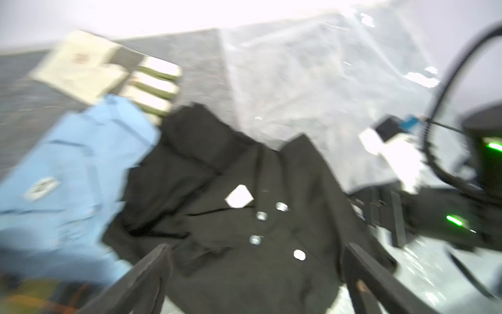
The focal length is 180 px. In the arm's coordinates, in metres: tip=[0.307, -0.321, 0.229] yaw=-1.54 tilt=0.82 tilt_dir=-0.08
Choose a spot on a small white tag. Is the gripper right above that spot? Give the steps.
Small white tag: at (239, 196)
Spot straight below the gripper: (237, 234)
Gap right in the image ~ 0.002 m
Gap up in the image ~ 0.052 m
Image right, in the arm's axes = (cos(yaw), sin(yaw)) = (cos(-1.54), sin(-1.54)) = (0.031, -1.000)
Image up, in the arm's axes = (-sin(yaw), cos(yaw)) = (1.000, 0.031)
Move = gap right * image right + gap up * image up = 0.002 * (0.031, -1.000) + 0.052 * (1.000, 0.031) = (0.052, 0.000) m
Goal = tip + move = (0.307, -0.321) + (0.052, 0.000) = (0.359, -0.321) m
Distance to move = sqrt(0.052**2 + 0.000**2) = 0.052 m
Lined up (within 0.02 m)? 0.052 >= 0.02, so no
